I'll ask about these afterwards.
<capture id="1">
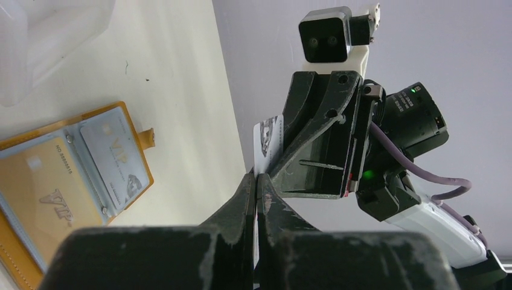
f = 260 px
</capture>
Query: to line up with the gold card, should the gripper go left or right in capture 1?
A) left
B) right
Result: A)
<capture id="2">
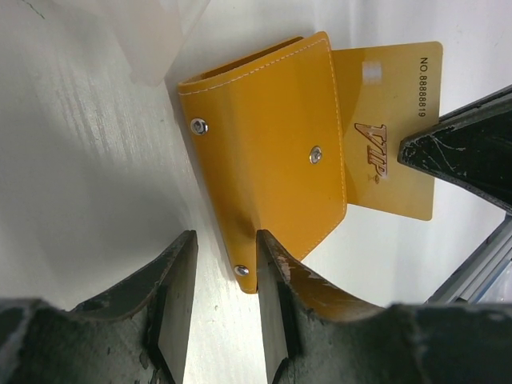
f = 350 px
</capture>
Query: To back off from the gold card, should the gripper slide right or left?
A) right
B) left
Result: B)
